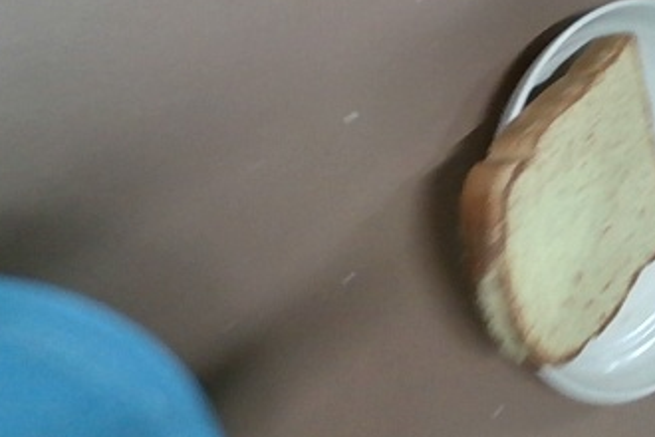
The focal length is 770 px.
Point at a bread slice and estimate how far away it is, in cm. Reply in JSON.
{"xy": [570, 209], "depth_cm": 33.0}
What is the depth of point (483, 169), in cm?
30.8
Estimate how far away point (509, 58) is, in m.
0.361
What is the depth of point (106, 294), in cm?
27.3
